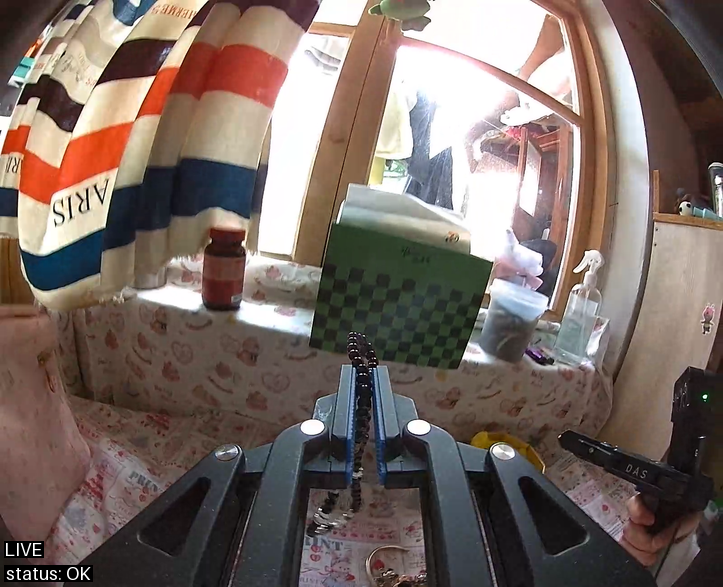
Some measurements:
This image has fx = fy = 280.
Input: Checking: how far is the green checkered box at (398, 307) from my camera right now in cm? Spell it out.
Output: Twenty-seven centimetres.
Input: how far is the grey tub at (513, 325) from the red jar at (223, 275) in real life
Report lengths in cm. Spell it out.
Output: Thirty-eight centimetres.
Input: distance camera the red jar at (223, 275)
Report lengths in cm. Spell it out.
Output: Thirty centimetres.
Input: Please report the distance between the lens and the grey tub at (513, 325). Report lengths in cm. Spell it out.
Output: Thirty-five centimetres.
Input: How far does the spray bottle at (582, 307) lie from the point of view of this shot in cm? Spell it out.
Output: Thirty-eight centimetres.
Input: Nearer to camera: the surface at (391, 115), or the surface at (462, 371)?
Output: The surface at (462, 371).
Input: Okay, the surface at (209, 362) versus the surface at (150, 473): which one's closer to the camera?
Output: The surface at (150, 473).
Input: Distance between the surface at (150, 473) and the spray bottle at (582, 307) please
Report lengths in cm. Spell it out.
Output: Sixty-seven centimetres.
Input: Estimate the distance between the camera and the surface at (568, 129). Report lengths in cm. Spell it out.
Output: Sixty-nine centimetres.
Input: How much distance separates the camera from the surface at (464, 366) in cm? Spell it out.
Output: Thirty-three centimetres.
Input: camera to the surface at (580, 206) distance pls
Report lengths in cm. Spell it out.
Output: Forty-five centimetres.
